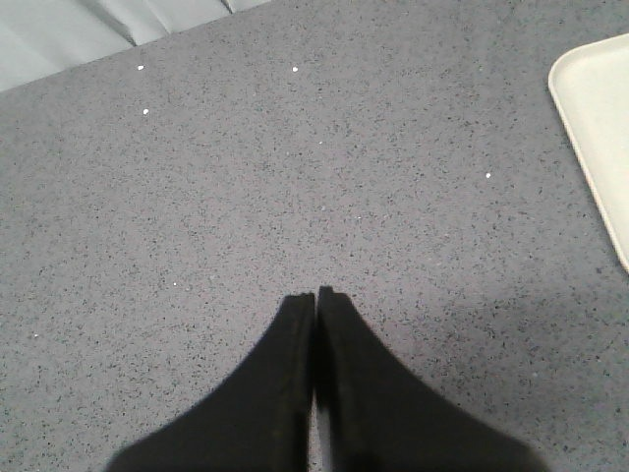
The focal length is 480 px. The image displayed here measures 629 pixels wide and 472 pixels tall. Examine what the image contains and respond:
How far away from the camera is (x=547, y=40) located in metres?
0.441

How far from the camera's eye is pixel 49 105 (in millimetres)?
639

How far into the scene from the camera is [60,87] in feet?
2.129

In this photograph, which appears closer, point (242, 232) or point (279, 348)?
point (279, 348)

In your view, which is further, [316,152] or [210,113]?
[210,113]

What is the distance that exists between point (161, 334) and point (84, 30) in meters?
0.412

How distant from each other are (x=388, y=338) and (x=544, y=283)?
120 millimetres

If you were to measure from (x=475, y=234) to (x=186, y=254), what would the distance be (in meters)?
0.265

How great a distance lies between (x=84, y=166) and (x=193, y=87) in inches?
6.20

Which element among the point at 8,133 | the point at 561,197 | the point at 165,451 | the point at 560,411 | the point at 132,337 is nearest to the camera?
the point at 165,451

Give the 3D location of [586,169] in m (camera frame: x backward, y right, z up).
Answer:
(-0.364, 0.203, 0.033)

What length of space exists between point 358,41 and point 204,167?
21.1 cm

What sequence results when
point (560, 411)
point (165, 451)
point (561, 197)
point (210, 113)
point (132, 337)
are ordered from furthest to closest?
point (210, 113) > point (132, 337) > point (561, 197) > point (560, 411) > point (165, 451)

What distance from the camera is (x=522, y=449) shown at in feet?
0.202

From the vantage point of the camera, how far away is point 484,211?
0.390 metres

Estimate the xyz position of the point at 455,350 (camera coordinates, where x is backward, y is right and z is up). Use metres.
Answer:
(-0.351, 0.102, -0.099)

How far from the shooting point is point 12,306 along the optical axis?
50.7 centimetres

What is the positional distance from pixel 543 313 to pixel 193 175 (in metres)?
0.350

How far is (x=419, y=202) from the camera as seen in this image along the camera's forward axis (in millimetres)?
411

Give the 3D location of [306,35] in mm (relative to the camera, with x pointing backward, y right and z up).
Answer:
(-545, -10, 201)

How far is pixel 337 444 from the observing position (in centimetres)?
7.4

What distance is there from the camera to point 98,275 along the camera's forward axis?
488 millimetres

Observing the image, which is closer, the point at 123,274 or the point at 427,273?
the point at 427,273
